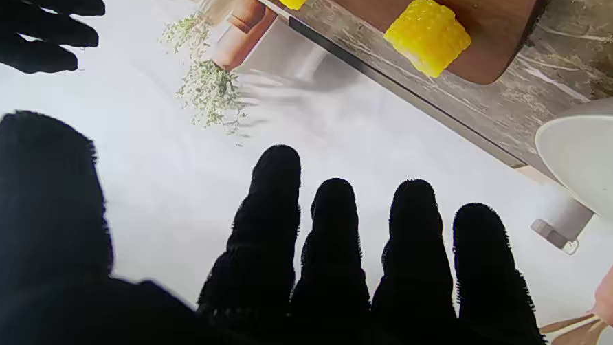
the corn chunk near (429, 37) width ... 44 millimeters
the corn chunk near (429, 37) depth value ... 230 millimeters
